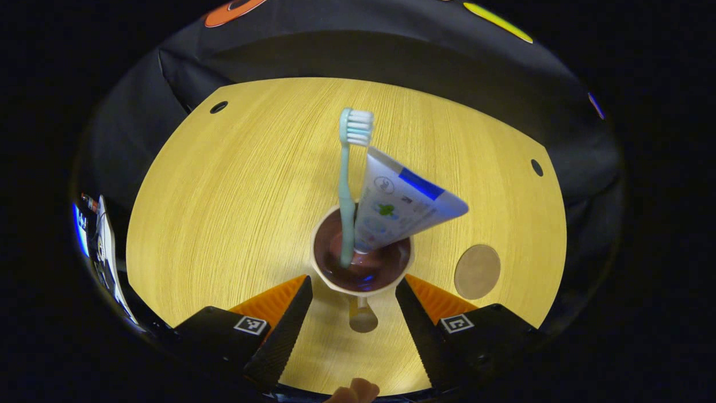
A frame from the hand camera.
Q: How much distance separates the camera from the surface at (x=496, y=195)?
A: 29.8 centimeters
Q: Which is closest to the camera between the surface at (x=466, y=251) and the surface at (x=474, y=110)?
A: the surface at (x=466, y=251)
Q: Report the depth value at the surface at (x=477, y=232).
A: 26.7 centimeters
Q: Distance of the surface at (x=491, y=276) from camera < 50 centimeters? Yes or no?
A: yes
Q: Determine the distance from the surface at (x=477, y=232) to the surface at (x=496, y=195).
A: 11.1 centimeters
